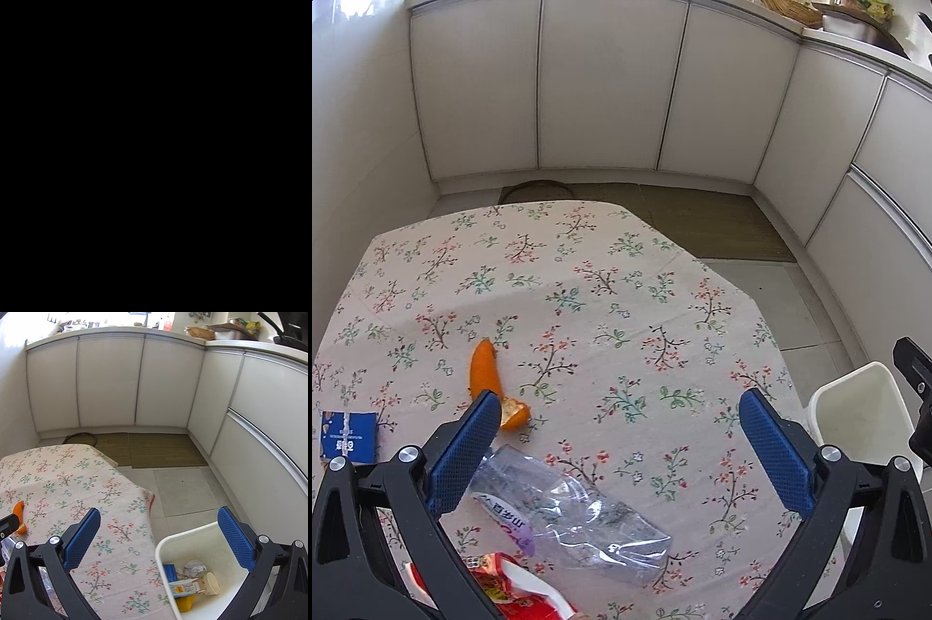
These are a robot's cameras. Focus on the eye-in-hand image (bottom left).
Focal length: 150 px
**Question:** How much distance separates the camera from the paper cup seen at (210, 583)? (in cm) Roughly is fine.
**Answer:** Roughly 32cm.

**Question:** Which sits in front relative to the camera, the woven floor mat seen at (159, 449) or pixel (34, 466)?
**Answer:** Pixel (34, 466).

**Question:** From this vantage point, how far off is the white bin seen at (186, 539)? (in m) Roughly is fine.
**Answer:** Roughly 0.29m.

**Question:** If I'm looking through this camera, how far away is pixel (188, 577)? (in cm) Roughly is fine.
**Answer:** Roughly 37cm.

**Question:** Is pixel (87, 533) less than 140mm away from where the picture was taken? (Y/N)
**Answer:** Y.

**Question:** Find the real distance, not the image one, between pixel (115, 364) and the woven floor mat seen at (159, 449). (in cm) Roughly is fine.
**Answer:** Roughly 63cm.

